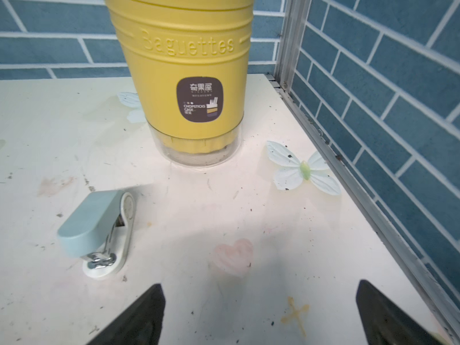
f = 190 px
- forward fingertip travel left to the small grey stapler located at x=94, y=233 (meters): 0.038
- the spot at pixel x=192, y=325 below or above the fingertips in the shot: below
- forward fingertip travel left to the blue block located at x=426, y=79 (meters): 0.178
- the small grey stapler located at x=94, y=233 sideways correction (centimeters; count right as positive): -11.0
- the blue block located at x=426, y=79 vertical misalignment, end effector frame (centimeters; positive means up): 8.4
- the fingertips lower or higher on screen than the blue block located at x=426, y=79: lower
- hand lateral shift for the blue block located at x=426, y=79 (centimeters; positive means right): 18.8
